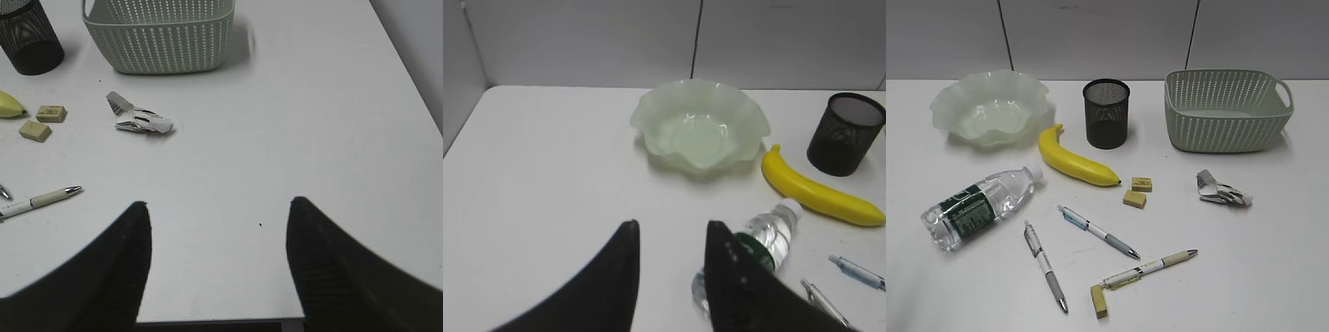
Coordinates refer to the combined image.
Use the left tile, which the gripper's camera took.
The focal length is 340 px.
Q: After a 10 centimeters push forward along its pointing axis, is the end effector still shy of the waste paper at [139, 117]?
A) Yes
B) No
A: A
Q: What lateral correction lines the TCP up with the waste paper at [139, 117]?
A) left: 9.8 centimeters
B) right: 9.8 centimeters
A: A
